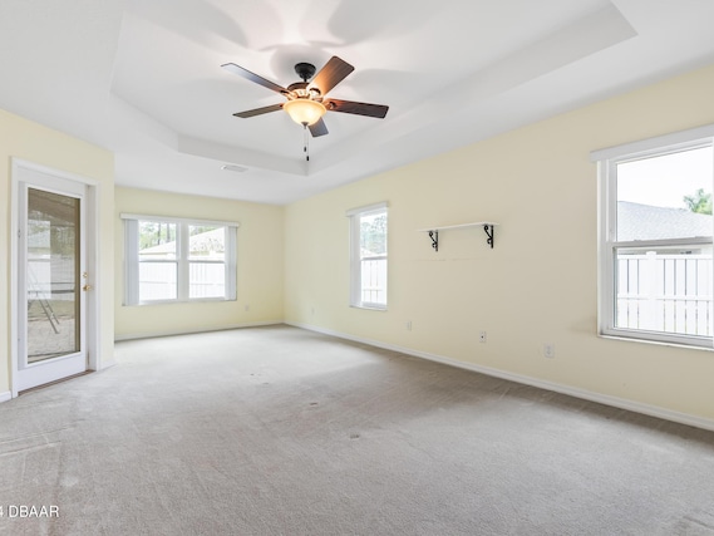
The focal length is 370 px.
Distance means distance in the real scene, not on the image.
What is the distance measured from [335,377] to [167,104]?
310 centimetres

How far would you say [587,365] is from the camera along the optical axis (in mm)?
3107

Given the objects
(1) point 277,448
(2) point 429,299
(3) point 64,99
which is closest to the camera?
(1) point 277,448

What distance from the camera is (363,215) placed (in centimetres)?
571

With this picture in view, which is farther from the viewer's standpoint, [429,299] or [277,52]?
[429,299]

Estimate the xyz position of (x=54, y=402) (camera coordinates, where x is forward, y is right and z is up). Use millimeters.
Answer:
(3111, -2520, -1119)

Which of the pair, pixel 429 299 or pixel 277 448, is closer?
pixel 277 448

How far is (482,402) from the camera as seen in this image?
3.07 meters

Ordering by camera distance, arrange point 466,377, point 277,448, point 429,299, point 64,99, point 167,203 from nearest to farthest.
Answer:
point 277,448 → point 64,99 → point 466,377 → point 429,299 → point 167,203

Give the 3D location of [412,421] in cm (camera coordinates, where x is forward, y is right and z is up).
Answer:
(271, 40, -111)

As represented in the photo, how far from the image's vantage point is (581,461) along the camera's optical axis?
2132 mm

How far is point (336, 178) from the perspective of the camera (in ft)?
17.9

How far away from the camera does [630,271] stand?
2997mm

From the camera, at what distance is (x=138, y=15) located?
229 centimetres

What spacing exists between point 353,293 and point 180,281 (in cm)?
308

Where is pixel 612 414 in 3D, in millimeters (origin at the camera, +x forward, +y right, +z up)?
(2770, 1914, -1098)

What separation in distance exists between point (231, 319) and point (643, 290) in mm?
6174

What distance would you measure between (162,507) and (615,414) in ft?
9.91

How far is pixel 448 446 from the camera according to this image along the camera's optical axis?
91.4 inches

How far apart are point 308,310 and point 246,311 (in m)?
1.24

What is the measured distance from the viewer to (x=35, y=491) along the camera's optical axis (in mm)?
1861

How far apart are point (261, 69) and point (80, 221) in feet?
8.56
